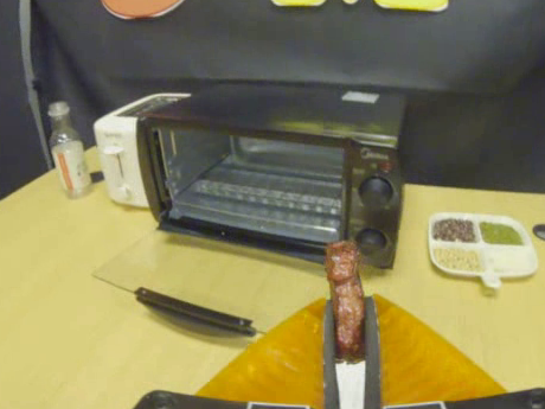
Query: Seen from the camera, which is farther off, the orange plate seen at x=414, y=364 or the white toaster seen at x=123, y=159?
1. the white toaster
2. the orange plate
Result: 1
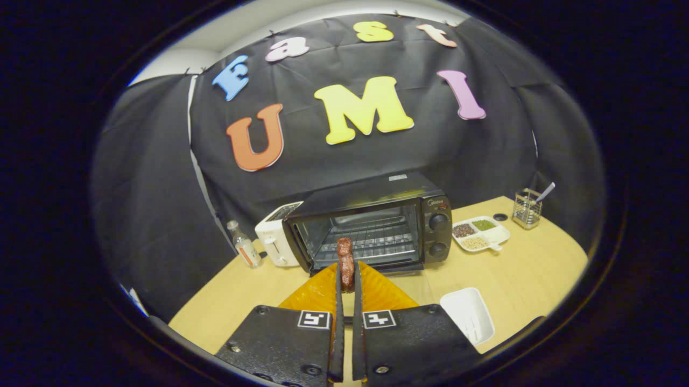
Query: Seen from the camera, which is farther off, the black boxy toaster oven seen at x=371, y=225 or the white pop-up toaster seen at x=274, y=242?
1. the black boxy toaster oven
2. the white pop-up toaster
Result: 1
